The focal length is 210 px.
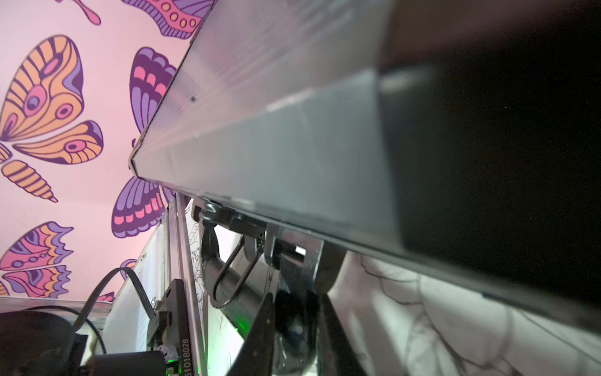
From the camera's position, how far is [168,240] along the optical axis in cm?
36.4

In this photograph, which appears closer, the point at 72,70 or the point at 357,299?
the point at 357,299

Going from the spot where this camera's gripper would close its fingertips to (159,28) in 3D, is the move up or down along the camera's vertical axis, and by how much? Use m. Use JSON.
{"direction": "up", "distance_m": 0.278}

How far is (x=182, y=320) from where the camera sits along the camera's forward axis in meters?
0.218

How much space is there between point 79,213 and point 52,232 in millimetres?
50

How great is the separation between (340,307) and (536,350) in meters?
0.073

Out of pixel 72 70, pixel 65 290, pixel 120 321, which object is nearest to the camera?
pixel 72 70

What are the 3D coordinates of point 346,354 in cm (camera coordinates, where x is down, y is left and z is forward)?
(4.7, -1.5, 6.2)

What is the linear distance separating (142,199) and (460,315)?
495mm

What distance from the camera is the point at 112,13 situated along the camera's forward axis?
0.983 feet

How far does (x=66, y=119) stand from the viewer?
31.9cm

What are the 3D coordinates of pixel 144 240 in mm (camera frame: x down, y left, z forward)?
(110, 323, 451)

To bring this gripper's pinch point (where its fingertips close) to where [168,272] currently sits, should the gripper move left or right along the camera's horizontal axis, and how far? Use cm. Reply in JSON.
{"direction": "left", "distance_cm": 18.5}

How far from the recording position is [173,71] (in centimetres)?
35.8

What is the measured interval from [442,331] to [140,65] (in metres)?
0.457

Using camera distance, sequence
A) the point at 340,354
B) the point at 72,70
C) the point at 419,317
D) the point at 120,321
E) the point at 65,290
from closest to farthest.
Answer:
the point at 340,354 < the point at 419,317 < the point at 72,70 < the point at 120,321 < the point at 65,290

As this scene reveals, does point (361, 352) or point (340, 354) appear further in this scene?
point (361, 352)

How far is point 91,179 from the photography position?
1.190 ft

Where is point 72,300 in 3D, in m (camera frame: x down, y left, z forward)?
(0.217, 0.449, 0.425)

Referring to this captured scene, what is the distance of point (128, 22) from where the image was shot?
31.1 cm

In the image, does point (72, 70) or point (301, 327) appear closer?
point (301, 327)

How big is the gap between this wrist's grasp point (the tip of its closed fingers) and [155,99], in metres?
0.403

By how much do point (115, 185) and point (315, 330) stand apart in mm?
454

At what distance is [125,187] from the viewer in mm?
394

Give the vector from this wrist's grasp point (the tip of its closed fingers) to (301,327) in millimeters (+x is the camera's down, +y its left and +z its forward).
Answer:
(1, -2, -13)

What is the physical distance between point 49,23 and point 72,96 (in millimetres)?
84

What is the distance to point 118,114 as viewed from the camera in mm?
347
